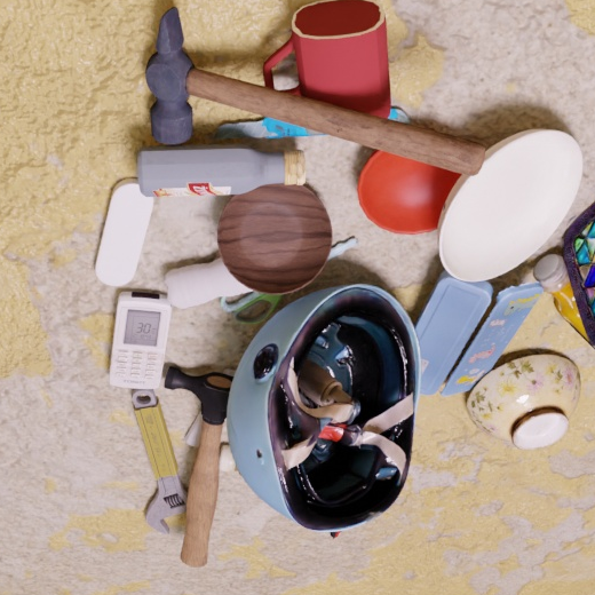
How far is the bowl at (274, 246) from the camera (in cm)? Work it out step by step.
Edge pixels: (217, 239), (332, 239)
Physical span parallel to the image plane ≈ 11.9 cm
Span in the image = 332 − 217 = 115 px
Focal length ≈ 1050 px
Depth = focal length × physical span ÷ span in the image = 1050 × 11.9 ÷ 115 = 108.7 cm
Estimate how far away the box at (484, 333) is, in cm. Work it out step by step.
Edge pixels: (420, 392), (540, 284)
Physical span parallel to the image plane ≈ 18.4 cm
Span in the image = √((540 − 420)² + (392 − 284)²) = 161 px
Depth = focal length × physical span ÷ span in the image = 1050 × 18.4 ÷ 161 = 120.0 cm
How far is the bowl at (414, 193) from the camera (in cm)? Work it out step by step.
Edge pixels: (357, 183), (443, 208)
Physical span parallel to the image plane ≈ 9.2 cm
Span in the image = √((443 − 357)² + (208 − 183)²) = 90 px
Depth = focal length × physical span ÷ span in the image = 1050 × 9.2 ÷ 90 = 107.3 cm
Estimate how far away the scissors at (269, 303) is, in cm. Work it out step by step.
Edge pixels: (220, 308), (357, 242)
Physical span parallel to the image plane ≈ 16.8 cm
Span in the image = √((357 − 220)² + (308 − 242)²) = 152 px
Depth = focal length × physical span ÷ span in the image = 1050 × 16.8 ÷ 152 = 116.1 cm
